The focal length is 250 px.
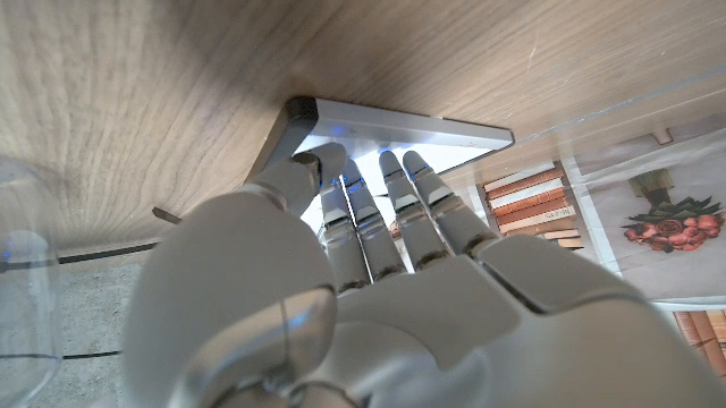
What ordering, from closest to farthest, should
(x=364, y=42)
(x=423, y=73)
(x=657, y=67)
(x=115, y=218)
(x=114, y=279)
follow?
(x=364, y=42), (x=423, y=73), (x=657, y=67), (x=115, y=218), (x=114, y=279)

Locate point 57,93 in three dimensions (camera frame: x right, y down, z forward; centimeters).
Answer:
(-10.7, -3.8, 9.0)

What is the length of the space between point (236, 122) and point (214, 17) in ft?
0.198

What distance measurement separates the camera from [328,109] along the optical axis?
12.3cm

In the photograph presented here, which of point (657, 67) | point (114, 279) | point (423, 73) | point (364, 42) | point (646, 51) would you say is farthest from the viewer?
point (114, 279)

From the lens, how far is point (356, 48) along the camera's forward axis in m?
0.097

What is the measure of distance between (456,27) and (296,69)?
0.212 ft

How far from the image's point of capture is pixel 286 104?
0.122m

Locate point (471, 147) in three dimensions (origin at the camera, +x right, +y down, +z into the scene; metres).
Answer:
(0.098, -0.050, 0.217)

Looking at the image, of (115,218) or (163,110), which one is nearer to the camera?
(163,110)

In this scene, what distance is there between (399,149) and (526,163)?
37.0 centimetres

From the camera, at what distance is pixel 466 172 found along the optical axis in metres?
0.400

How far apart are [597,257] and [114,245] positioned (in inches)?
30.55

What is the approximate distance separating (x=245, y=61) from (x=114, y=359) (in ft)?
2.943

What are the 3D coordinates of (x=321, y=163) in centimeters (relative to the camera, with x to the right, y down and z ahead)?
(-1.6, -1.9, 11.1)

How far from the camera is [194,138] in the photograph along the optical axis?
13.8 cm

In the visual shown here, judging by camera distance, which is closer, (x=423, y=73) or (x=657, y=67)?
(x=423, y=73)

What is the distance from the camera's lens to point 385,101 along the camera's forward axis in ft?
0.456

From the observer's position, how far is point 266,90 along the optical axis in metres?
0.110

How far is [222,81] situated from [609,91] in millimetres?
263

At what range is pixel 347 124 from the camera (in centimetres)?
12.8

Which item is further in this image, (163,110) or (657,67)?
(657,67)

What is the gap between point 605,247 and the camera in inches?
16.71
